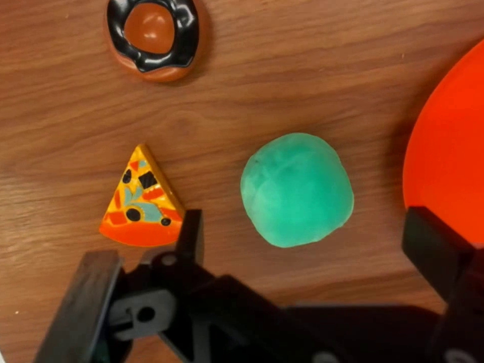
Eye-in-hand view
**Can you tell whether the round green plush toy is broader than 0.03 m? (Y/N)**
Y

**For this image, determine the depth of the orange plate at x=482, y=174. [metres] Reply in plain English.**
The orange plate at x=482, y=174 sits about 0.234 m away.

